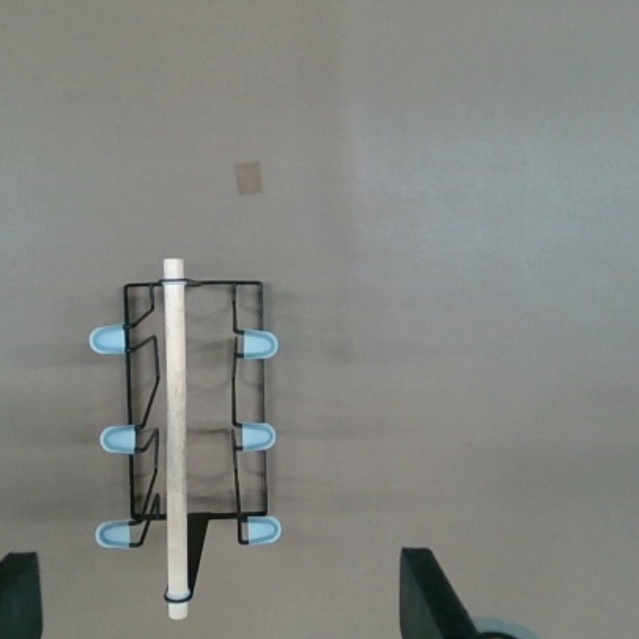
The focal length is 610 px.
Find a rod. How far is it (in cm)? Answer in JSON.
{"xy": [173, 273], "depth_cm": 40.7}
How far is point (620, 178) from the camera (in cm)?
58.6
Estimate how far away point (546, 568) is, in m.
0.609
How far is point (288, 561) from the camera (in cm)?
60.4
